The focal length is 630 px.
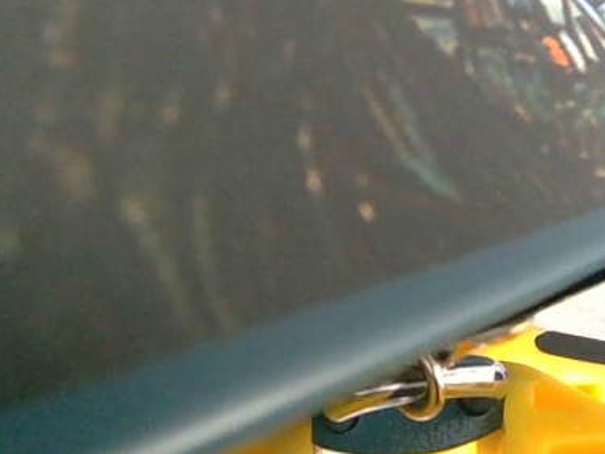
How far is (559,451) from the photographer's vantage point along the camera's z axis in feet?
0.219

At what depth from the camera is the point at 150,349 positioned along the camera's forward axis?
4.9cm

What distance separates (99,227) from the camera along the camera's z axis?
49 millimetres

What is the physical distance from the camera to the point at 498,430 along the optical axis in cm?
7.4

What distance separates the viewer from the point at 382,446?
0.074 metres

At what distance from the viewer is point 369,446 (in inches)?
2.86

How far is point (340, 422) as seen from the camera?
0.253ft

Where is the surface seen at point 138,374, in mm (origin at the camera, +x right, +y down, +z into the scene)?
(-12, 11, 48)

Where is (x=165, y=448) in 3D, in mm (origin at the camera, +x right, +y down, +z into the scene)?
(-10, 16, 48)

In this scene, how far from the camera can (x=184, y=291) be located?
0.051 metres

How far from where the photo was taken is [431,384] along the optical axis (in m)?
0.083

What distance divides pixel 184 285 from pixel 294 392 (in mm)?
13

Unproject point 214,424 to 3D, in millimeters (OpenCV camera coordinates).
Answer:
(-6, 15, 50)
